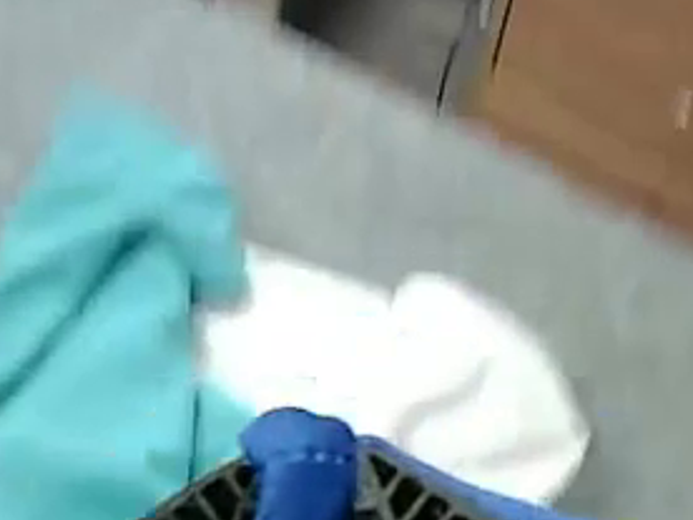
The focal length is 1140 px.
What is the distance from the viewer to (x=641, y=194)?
1.25 metres

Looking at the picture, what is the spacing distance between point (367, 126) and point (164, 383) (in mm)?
206

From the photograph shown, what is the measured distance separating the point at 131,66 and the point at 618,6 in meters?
0.62

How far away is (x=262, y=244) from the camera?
0.57 metres

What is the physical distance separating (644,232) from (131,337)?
0.27m

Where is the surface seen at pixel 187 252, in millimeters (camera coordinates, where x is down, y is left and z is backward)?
(-4, 76, -540)

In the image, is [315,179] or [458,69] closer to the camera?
[315,179]

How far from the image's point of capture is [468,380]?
0.50 m

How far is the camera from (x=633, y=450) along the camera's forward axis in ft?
1.63

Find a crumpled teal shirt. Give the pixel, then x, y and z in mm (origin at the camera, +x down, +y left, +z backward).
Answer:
(74, 347), at (39, 120, -503)

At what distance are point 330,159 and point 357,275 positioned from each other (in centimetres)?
8.3

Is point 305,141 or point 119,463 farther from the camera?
point 305,141

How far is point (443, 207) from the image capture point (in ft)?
1.95

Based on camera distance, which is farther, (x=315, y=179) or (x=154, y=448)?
(x=315, y=179)

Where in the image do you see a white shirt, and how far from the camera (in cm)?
(397, 375), 50.6 cm

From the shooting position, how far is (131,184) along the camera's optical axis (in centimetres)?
56.2

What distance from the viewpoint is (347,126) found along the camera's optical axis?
0.63 m

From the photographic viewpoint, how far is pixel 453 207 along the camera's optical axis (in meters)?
0.59

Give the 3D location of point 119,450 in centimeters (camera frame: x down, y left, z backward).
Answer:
(7.8, 9.3, -46.6)
